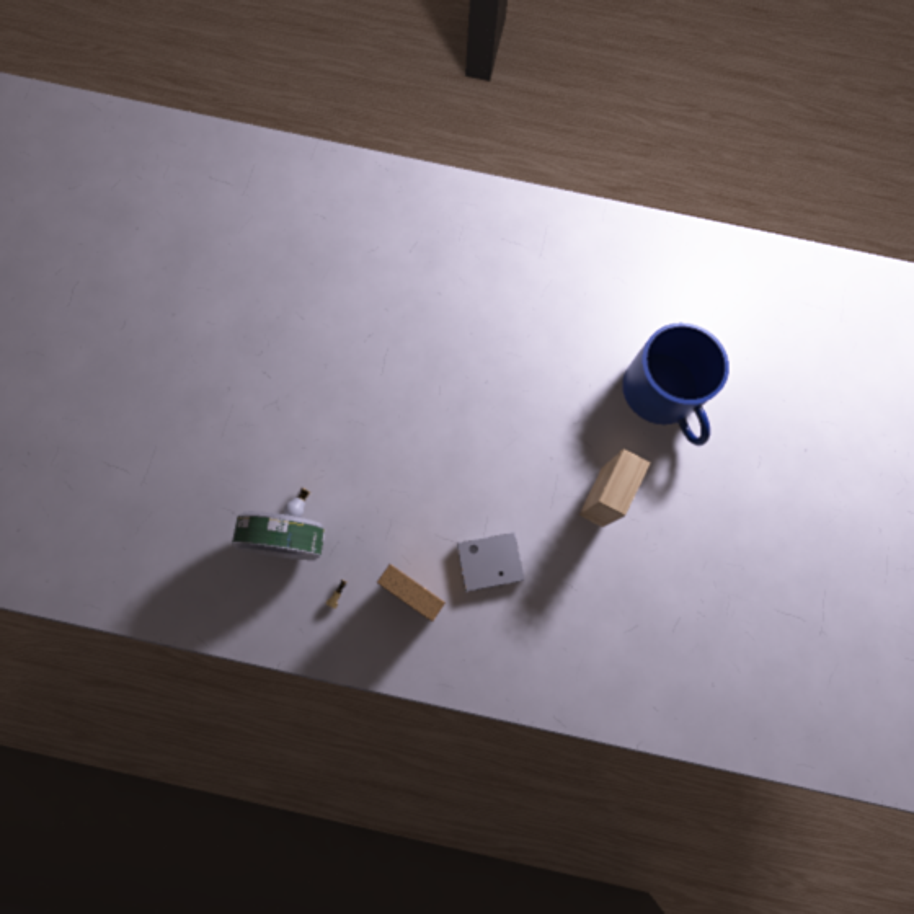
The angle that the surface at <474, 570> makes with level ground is 0°.
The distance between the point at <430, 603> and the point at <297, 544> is 0.14 metres.
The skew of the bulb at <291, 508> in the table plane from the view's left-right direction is 61°.
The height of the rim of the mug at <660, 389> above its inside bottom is 0.07 metres.
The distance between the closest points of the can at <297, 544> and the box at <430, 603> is 0.07 metres.
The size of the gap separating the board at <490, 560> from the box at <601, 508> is 0.07 metres.
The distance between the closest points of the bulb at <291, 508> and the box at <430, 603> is 0.11 metres.
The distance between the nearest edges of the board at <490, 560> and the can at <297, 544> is 0.13 metres.
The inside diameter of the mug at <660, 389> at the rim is 0.08 metres.
